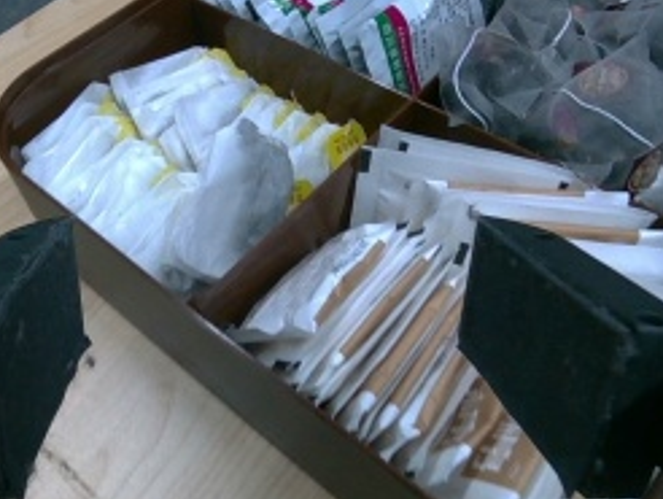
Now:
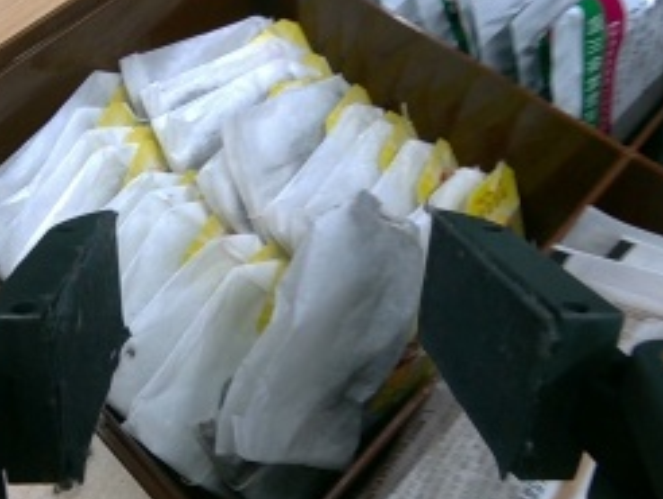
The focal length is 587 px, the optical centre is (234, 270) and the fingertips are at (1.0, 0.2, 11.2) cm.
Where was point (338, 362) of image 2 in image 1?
[238, 218]
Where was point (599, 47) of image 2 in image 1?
[394, 42]
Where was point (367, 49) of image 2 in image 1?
[273, 63]
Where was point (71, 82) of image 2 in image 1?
[77, 89]
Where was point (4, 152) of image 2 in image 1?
[38, 128]
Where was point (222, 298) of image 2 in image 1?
[175, 204]
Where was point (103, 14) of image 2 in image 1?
[97, 46]
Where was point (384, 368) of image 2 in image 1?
[269, 225]
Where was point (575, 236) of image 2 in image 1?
[378, 143]
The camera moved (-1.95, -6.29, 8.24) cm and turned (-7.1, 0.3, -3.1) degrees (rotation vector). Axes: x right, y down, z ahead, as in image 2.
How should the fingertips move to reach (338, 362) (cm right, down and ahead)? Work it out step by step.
Match in image 1: (238, 218)
Lens distortion: small
With the camera's turn undone = (238, 218) rotated by (7.1, -0.3, 3.1) degrees = (240, 144)
Parallax in y = 144 - 362 = -218 px
Pixels from centre = 144 - 270 = -126 px
Depth = (focal length · move down - pixels from centre · move ahead) / parallax = (587 · (-6.29) - (-126) · 8.24) / (-218) = (-3692.23 - (-1038.24)) / (-218) = -2653.99 / (-218) = 12.2 cm
Right of the camera = (x - centre x) · depth / focal length = (338 - 234) · 12.2 / 587 = 2.2 cm
Down from the camera = (y - centre y) · depth / focal length = (362 - 270) · 12.2 / 587 = 1.9 cm
From the fingertips = (right, down, depth) - fingertips = (2.2, 1.9, 12.2) - (1.0, 0.2, 11.2) = (1.2, 1.7, 1.0) cm
Would closing now pinch that exact spot? no
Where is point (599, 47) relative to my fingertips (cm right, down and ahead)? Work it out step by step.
Match in image 1: (394, 42)
Lens distortion: small
With the camera's turn undone = (394, 42) rotated by (7.1, -0.3, 3.1) degrees = (415, -36)
Parallax in x = 415 - 599 = -184 px
Pixels from centre = 415 - 234 = 181 px
Depth = (focal length · move right - pixels from centre · move ahead) / parallax = (587 · (-1.95) - 181 · 8.24) / (-184) = (-1144.65 - 1491.44) / (-184) = -2636.09 / (-184) = 14.3 cm
Right of the camera = (x - centre x) · depth / focal length = (599 - 234) · 14.3 / 587 = 8.9 cm
Down from the camera = (y - centre y) · depth / focal length = (47 - 270) · 14.3 / 587 = -5.4 cm
From the fingertips = (right, down, depth) - fingertips = (8.9, -5.4, 14.3) - (1.0, 0.2, 11.2) = (7.9, -5.6, 3.1) cm
Would closing now pinch that exact spot? no
